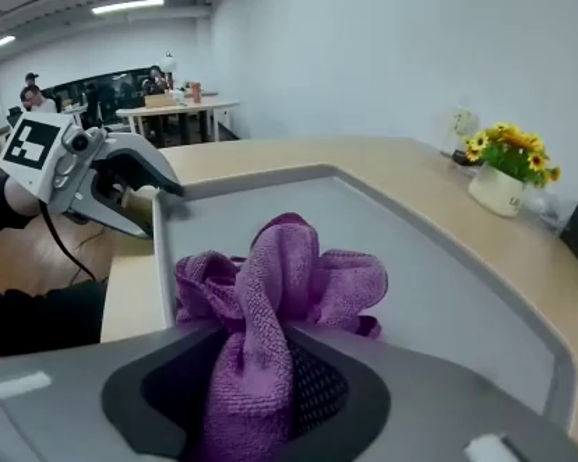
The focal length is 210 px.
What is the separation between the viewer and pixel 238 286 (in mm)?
95

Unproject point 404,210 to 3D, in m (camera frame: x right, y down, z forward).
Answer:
(0.136, -0.023, 0.239)

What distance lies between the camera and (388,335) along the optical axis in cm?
13.3

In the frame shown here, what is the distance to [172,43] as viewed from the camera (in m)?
2.87

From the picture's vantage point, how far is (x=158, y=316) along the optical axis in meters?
0.13

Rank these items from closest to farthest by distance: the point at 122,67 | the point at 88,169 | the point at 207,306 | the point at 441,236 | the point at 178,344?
1. the point at 178,344
2. the point at 207,306
3. the point at 88,169
4. the point at 441,236
5. the point at 122,67

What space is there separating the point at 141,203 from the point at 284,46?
5.925 feet

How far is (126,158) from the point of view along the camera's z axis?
177mm

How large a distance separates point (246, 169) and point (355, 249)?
0.23 m

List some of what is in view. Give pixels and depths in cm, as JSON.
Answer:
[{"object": "purple cloth", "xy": [275, 275], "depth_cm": 10.3}]

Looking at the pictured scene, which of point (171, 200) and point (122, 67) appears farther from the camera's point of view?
point (122, 67)

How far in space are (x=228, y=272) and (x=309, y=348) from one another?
5.3cm

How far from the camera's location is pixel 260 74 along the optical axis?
1770 millimetres

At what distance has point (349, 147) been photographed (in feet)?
1.73

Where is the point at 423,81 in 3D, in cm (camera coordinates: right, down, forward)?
(55.9, -57.2, 67.3)

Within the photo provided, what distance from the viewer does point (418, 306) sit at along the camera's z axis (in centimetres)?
15.4

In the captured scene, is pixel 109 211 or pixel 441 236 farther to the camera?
pixel 441 236

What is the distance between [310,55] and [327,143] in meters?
1.11
